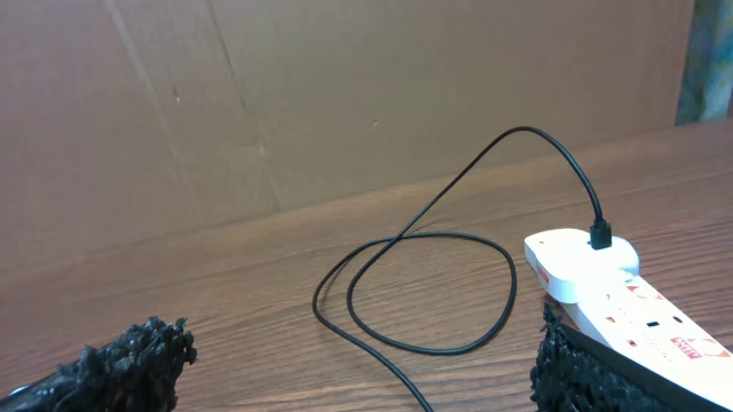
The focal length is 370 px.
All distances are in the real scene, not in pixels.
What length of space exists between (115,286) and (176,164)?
8.36 inches

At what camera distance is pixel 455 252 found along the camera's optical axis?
430mm

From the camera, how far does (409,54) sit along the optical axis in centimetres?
55.3

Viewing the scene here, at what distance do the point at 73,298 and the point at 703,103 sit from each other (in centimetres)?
101.5

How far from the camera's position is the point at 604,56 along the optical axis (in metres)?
0.553

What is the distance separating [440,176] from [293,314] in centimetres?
34.9

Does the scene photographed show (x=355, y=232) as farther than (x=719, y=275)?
Yes

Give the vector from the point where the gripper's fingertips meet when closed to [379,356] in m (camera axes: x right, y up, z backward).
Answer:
(0.014, -0.088, -0.204)

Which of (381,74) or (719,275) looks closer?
(719,275)

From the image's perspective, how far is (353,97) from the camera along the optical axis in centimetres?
58.0

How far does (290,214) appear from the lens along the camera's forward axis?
2.094 ft

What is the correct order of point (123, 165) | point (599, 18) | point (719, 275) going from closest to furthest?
point (719, 275) < point (599, 18) < point (123, 165)

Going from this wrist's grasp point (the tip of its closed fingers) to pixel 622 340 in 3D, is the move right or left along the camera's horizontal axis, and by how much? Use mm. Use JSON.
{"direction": "right", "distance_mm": 179}

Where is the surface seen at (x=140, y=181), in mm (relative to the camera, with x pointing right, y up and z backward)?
(-385, 39, -637)

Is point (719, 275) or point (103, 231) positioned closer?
point (719, 275)

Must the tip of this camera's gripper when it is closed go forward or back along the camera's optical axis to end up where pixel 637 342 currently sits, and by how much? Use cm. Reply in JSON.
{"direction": "forward", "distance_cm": 15.4}

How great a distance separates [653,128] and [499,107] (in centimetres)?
25.9

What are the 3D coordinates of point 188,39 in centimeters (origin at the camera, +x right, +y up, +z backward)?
(-25.7, 24.3, -54.4)

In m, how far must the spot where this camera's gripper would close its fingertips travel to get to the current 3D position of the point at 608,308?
0.264

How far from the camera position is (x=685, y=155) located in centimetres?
50.7

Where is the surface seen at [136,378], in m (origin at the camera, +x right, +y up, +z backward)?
(-0.047, -0.036, -0.077)

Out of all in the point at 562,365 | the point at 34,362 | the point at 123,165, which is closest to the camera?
the point at 562,365

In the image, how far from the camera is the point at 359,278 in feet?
1.402

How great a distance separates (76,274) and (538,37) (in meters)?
0.832

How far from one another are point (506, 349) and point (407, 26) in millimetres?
448

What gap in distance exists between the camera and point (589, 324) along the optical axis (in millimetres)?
278

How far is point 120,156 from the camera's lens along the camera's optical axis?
0.619 meters
